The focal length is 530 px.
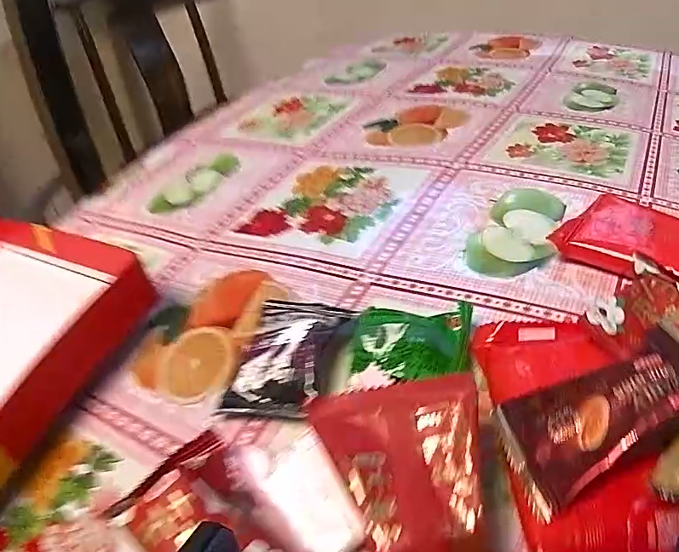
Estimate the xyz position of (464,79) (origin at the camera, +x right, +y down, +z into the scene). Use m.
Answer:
(0.112, -0.197, 0.481)

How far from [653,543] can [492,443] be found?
0.218 ft

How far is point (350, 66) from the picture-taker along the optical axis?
56.6 centimetres

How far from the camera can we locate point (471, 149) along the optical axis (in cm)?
35.6

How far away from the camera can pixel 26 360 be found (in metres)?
0.26

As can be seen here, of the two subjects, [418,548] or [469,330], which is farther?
[469,330]

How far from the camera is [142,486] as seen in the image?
19.2 cm

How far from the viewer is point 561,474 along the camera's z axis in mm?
143

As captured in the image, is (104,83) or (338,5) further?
(338,5)

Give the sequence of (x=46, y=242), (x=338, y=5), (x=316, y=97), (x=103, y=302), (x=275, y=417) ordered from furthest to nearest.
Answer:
(x=338, y=5) > (x=316, y=97) > (x=46, y=242) > (x=103, y=302) > (x=275, y=417)

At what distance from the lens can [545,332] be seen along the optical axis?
7.96 inches

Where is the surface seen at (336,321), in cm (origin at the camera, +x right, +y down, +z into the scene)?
(-0.2, 2.1, 24.1)

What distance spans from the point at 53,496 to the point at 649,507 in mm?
242

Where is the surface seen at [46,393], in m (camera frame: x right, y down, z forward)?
(-0.154, 0.050, 0.235)

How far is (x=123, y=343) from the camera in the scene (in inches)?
10.61

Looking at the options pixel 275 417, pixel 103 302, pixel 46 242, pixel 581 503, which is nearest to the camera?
pixel 581 503

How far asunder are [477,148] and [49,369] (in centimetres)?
30.1

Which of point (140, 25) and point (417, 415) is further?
point (140, 25)

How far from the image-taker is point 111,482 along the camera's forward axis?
197 mm

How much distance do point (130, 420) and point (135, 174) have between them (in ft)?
0.91

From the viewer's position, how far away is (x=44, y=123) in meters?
1.67

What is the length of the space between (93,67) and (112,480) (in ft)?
4.17

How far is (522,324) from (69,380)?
0.741 ft
